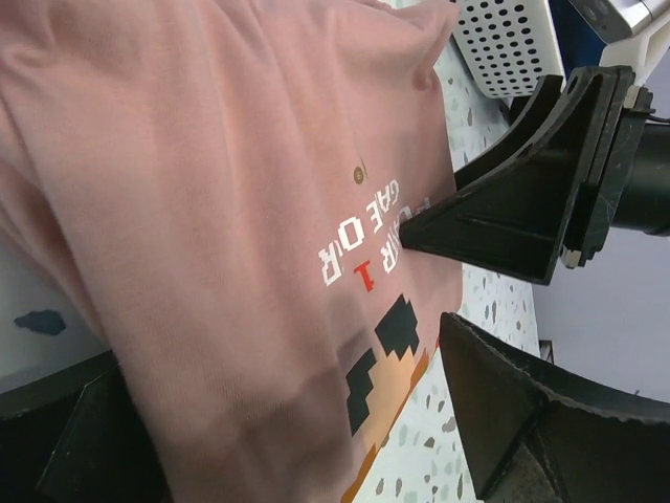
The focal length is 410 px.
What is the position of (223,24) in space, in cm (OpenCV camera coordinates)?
(-3.5, -6.8, 12.0)

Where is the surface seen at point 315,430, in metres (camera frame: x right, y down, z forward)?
(-0.008, 0.055, 0.127)

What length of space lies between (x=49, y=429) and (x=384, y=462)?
0.732 ft

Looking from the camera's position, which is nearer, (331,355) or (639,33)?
(331,355)

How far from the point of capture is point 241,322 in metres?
0.111

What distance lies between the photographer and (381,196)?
20.0cm

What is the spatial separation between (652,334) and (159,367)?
0.697 meters

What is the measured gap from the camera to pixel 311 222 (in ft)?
0.460

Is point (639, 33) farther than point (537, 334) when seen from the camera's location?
No

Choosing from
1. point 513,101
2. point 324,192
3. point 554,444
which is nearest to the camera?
point 554,444

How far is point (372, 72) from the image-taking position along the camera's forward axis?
0.195 meters

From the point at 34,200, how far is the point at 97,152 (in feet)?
0.057

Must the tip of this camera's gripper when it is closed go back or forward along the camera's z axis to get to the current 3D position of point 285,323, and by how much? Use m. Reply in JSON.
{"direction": "back", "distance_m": 0.023}

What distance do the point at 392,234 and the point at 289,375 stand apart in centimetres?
10.3

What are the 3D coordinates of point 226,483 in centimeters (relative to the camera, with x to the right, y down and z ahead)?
(-3.0, 5.9, 10.4)

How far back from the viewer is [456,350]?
127 mm

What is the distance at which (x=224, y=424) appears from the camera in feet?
0.342

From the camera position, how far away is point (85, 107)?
85mm

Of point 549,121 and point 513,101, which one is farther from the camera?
point 513,101

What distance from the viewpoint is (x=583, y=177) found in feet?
0.600

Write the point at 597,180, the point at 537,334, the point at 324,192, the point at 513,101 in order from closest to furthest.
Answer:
1. the point at 324,192
2. the point at 597,180
3. the point at 513,101
4. the point at 537,334

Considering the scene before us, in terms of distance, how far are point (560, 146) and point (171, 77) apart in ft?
0.551

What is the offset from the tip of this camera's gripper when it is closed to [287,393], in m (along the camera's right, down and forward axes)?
(-0.008, 0.017, -0.028)

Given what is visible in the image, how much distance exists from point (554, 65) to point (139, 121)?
1.253 ft

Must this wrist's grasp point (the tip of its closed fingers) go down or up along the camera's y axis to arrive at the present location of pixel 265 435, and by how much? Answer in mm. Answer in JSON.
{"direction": "down", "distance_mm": 26}

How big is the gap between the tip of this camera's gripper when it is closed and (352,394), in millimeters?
29

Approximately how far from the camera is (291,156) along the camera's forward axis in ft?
0.446
